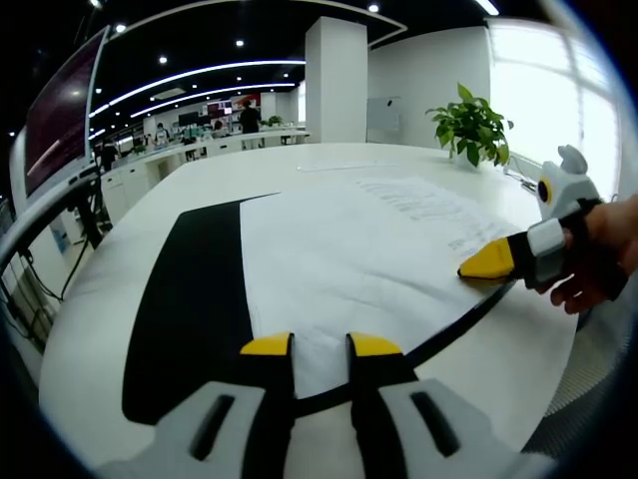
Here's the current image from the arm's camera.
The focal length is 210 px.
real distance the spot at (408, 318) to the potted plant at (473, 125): 86.4 centimeters
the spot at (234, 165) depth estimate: 61.7 centimeters
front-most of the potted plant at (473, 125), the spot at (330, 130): the potted plant at (473, 125)
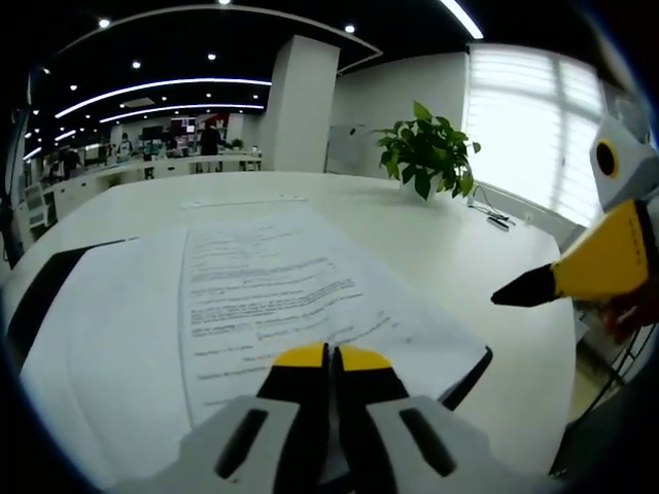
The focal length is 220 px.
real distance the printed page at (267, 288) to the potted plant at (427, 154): 65.8 centimeters
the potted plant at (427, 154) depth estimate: 60.6 centimeters
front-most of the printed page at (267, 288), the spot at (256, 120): the printed page at (267, 288)
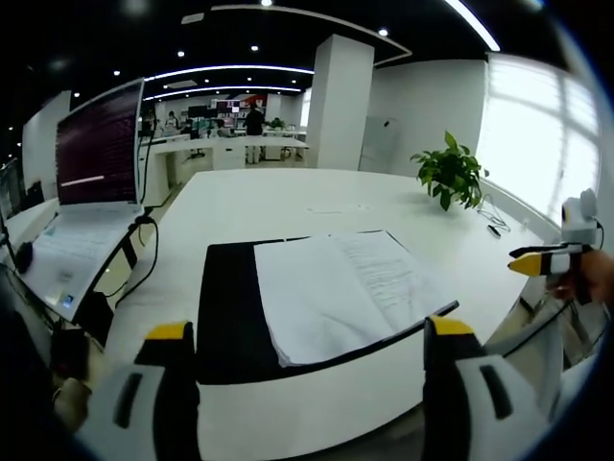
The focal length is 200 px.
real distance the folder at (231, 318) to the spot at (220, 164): 226.8 centimeters
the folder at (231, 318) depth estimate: 27.9 centimeters
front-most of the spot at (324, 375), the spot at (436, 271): the spot at (324, 375)
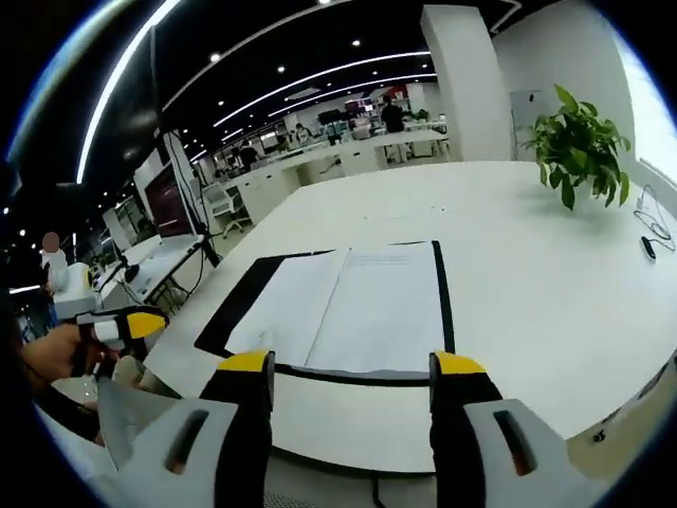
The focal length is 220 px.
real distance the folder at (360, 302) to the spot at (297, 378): 15.8 centimeters
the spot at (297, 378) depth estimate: 27.9 centimeters
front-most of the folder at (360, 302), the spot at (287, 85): the folder at (360, 302)
